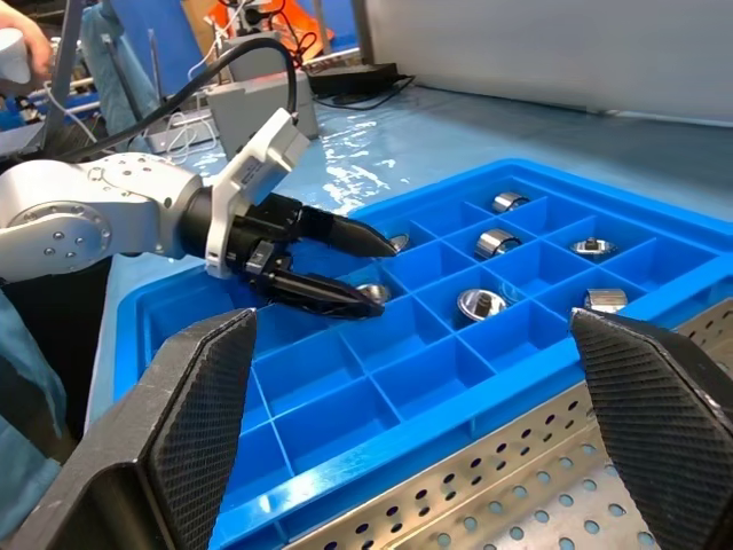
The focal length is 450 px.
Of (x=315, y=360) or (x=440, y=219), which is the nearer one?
(x=315, y=360)

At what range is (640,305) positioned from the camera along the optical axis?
217mm

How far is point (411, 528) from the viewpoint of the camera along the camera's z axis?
197 millimetres

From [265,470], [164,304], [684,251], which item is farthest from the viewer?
[164,304]

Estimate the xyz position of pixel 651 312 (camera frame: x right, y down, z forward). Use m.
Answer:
(0.138, 0.016, 0.212)

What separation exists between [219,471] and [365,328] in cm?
20.7

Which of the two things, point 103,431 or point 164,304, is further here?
point 164,304

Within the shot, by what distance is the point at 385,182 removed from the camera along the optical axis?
57.2 centimetres

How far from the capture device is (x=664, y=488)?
0.235 feet

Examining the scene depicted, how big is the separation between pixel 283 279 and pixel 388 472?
5.44 inches

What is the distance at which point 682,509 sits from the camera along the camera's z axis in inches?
2.67

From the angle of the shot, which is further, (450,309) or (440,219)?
(440,219)

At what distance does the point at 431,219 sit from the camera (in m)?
0.38

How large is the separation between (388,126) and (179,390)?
0.79 meters

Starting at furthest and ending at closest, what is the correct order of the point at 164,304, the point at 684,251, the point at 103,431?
the point at 164,304 > the point at 684,251 > the point at 103,431

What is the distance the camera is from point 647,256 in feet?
0.92

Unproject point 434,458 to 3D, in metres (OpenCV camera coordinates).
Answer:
(0.030, 0.075, 0.185)

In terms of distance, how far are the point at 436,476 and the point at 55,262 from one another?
0.24 m

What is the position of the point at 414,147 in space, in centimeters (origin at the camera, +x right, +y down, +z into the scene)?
(8.1, -19.8, 67.7)

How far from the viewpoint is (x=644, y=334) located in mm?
81

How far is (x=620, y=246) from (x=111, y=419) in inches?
12.96

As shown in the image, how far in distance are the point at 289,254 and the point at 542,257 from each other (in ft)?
0.57

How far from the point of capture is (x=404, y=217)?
371 mm
